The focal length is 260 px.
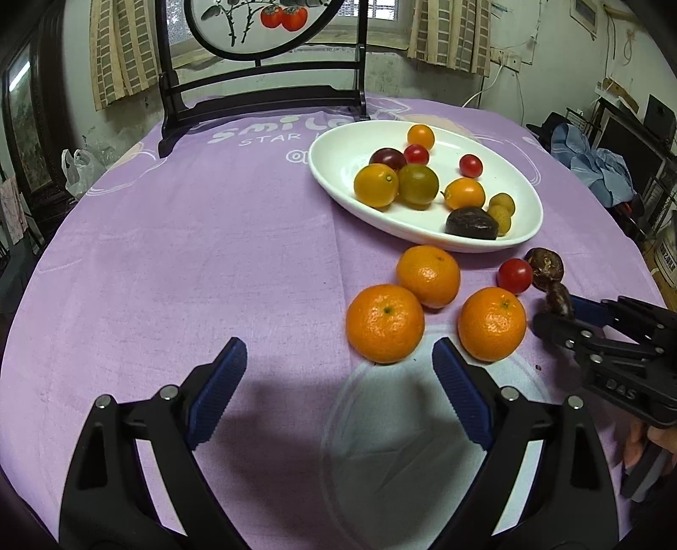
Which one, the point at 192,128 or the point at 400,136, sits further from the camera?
the point at 192,128

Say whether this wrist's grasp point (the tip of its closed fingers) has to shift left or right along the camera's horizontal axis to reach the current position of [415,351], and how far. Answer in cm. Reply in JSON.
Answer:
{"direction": "right", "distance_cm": 4.7}

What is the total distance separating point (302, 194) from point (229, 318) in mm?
137

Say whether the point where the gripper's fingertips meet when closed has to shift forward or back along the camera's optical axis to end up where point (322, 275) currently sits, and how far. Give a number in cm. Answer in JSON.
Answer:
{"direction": "forward", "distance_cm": 5.0}

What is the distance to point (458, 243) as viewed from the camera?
0.528ft

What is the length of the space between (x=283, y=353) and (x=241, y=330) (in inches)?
1.22

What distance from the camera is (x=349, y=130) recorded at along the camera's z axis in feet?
0.965

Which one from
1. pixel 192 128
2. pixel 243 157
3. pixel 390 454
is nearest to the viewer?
pixel 390 454

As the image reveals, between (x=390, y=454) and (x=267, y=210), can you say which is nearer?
(x=390, y=454)

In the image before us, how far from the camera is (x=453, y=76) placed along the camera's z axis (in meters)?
0.798

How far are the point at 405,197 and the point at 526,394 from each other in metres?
0.185

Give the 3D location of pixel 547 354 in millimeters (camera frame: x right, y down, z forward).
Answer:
(156, 63, 139)

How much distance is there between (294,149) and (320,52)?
0.802 m

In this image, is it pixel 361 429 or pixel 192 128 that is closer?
pixel 361 429

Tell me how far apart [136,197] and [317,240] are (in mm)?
242

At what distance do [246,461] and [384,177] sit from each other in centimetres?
21.4

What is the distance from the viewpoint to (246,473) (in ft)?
0.320

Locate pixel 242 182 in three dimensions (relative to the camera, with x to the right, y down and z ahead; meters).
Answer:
(-0.102, -0.092, 0.254)

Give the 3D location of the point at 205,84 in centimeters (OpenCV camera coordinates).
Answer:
(-22.9, -31.7, 32.0)

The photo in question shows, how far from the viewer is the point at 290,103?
0.377 metres

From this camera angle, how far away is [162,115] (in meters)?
0.793

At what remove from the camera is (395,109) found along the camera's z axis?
42.2cm

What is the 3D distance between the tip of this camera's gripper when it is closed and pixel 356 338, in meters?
0.010

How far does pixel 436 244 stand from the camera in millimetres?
172

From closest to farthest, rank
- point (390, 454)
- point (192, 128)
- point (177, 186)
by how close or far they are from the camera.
point (390, 454)
point (177, 186)
point (192, 128)

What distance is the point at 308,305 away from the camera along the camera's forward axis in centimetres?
16.5

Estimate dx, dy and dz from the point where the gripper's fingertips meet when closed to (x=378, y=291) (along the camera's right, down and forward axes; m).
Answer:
(0.022, -0.023, 0.008)
